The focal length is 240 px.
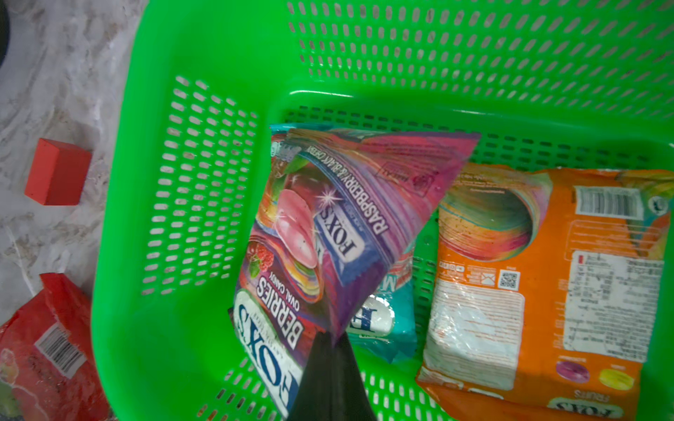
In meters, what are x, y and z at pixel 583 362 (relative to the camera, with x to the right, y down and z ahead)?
(0.159, 0.091, 0.149)

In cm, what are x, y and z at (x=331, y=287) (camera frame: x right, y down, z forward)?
(0.0, 2.9, 9.4)

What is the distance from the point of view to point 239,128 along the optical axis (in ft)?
0.600

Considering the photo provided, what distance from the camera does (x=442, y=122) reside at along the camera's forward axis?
0.599ft

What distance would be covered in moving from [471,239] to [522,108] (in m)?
0.094

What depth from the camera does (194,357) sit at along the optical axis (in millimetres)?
159

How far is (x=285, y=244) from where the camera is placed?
0.391 feet

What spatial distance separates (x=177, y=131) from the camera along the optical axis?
0.143 m

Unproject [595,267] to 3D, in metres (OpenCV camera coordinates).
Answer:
(0.162, 0.033, 0.145)

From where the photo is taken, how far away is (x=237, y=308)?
13.8 cm

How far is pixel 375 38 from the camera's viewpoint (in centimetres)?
14.5

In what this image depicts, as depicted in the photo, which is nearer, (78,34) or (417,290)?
(417,290)

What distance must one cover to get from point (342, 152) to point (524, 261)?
0.134 m

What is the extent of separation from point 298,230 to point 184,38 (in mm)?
118

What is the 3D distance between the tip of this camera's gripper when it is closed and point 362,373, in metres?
0.104

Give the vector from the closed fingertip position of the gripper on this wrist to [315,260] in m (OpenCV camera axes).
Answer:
(-0.008, -0.030, 0.008)

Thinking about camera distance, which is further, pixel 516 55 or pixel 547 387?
pixel 547 387

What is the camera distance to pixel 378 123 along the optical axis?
0.193 m

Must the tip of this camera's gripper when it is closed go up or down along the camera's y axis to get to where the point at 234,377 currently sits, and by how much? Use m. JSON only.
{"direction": "down", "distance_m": 0.055}

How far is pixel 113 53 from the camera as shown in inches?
10.16

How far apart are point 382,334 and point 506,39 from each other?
0.601 feet

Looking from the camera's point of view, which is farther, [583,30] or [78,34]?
[78,34]

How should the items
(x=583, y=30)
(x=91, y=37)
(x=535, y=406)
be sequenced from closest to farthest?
(x=583, y=30) < (x=535, y=406) < (x=91, y=37)

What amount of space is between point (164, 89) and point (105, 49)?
8.91 inches

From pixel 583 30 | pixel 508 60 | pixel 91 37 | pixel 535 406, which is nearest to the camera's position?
pixel 583 30

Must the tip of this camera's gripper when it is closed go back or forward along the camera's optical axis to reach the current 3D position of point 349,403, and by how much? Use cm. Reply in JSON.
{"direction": "back", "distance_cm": 3.5}

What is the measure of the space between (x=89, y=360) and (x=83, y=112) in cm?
24.3
